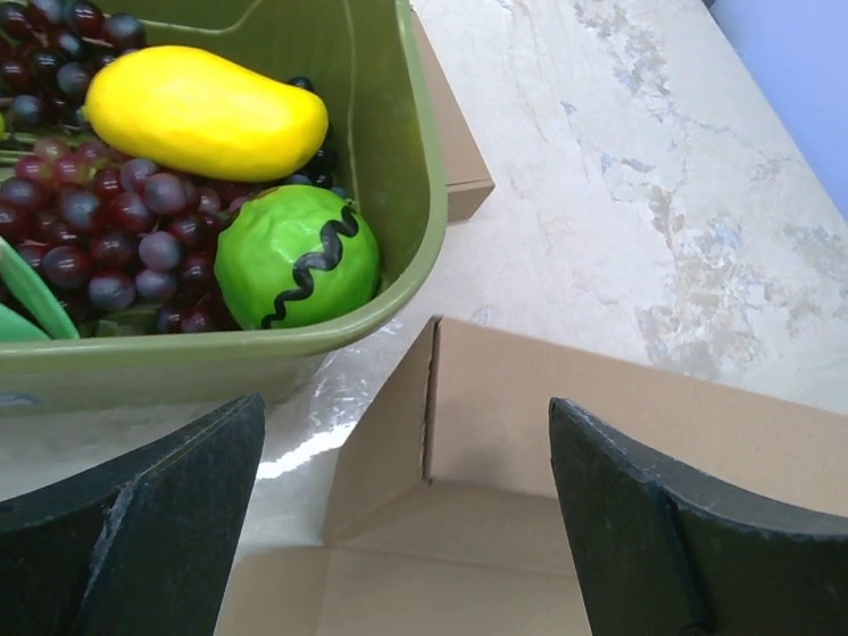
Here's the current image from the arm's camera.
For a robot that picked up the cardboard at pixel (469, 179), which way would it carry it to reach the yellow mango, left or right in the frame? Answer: left
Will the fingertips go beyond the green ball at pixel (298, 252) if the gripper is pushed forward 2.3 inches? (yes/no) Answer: no
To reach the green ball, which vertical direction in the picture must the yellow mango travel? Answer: down
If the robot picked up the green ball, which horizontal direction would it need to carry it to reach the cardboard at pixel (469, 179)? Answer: right
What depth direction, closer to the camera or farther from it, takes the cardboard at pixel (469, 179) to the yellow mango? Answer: closer
